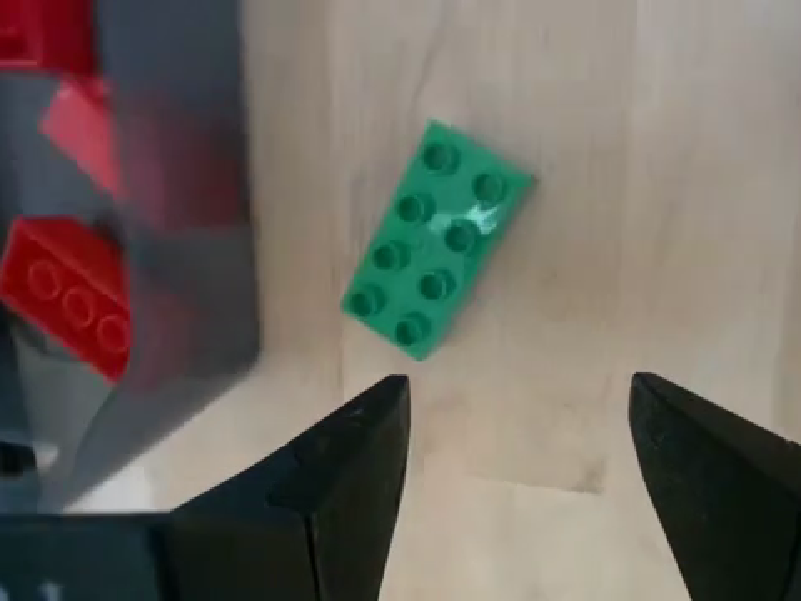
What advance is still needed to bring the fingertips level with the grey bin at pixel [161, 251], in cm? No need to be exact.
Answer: 4
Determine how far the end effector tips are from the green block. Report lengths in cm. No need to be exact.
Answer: 6
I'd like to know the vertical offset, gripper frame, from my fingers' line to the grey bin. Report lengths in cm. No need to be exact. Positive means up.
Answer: 2
